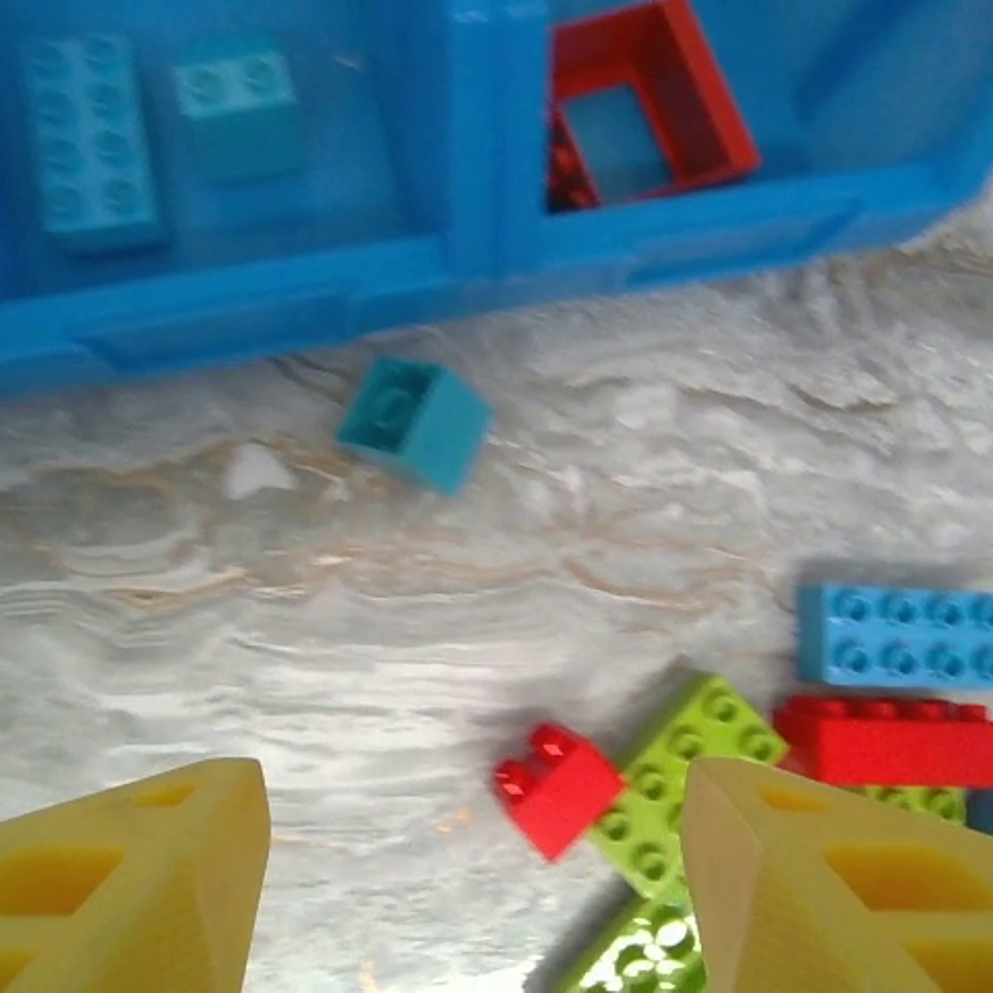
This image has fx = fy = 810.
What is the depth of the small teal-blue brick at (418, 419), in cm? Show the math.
True size ≈ 4.3 cm
Opposite edges: (357, 391), (479, 448)
Size in pixels = √((479 − 357)² + (448 − 391)²) = 135 px
Depth = focal length × true size / size in pixels = 810 × 4.3 / 135 = 25.8 cm
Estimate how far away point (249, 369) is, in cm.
26.7
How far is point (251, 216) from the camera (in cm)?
27.2
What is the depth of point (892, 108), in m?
0.253
